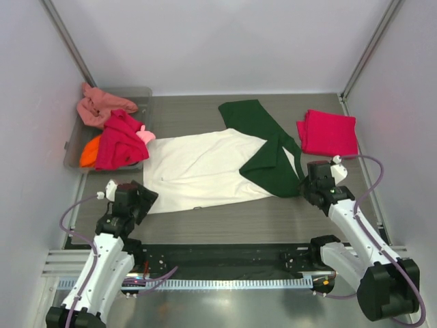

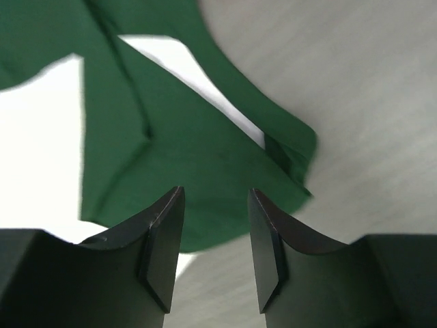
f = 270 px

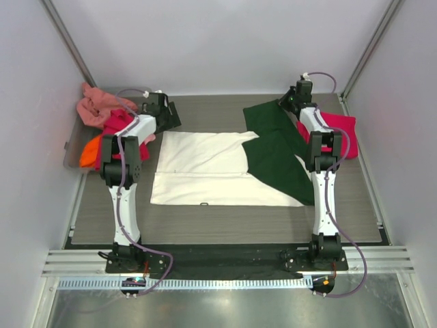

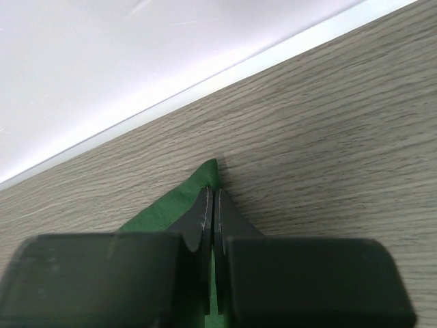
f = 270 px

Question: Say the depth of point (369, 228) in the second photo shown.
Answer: 21.7 cm

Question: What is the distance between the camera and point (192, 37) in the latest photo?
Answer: 14.1 cm

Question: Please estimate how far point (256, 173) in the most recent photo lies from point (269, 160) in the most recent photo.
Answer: 1.0 cm

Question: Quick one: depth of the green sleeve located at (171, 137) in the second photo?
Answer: 26.7 cm

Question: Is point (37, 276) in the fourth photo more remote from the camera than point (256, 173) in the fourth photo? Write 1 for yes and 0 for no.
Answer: 0

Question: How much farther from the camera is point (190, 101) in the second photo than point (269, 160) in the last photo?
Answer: 11.9 cm

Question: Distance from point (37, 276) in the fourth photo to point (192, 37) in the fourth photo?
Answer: 13.6 cm

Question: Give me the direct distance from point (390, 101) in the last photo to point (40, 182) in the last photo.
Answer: 31.6 cm

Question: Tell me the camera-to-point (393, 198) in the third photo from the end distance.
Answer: 20.7 cm

